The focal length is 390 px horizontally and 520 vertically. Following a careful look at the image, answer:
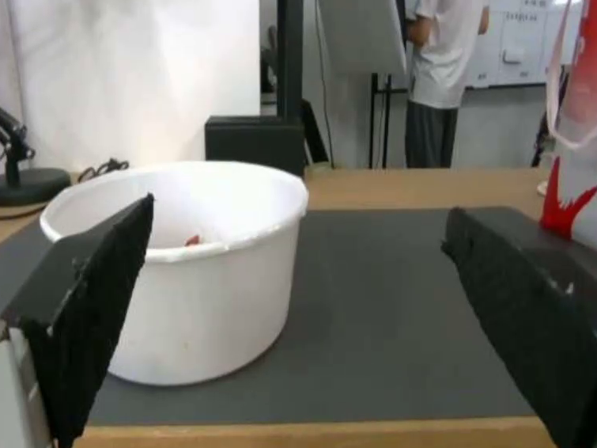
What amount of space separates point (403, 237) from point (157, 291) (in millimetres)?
389

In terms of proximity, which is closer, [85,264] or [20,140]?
[85,264]

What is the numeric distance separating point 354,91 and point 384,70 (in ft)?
3.67

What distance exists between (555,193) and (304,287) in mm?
382

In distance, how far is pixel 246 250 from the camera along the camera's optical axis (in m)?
0.28

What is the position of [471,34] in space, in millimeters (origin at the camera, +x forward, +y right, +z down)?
(2239, 972, -803)

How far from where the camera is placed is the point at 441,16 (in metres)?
2.17

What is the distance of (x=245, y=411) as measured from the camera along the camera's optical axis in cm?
29.0

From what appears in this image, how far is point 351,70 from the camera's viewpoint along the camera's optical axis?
2.15 metres

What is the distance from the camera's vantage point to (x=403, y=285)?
17.75 inches

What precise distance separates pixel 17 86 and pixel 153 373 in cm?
77.5

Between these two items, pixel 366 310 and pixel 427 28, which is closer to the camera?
pixel 366 310

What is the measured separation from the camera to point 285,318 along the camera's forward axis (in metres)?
0.37

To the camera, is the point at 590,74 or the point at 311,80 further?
the point at 311,80

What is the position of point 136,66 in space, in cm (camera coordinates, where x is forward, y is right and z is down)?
(83.3, -36.4, -26.6)

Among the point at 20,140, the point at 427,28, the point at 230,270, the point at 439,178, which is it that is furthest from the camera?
the point at 427,28

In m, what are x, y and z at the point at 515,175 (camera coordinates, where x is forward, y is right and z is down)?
(0.894, 0.483, -0.082)

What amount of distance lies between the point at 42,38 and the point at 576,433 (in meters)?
1.01

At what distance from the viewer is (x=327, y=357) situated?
0.34m

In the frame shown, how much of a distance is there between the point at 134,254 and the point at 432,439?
25.5cm

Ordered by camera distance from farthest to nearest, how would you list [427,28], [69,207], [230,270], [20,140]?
1. [427,28]
2. [20,140]
3. [69,207]
4. [230,270]

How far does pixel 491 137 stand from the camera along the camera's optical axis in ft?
10.83

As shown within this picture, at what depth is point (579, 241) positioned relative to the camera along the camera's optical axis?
0.55 meters
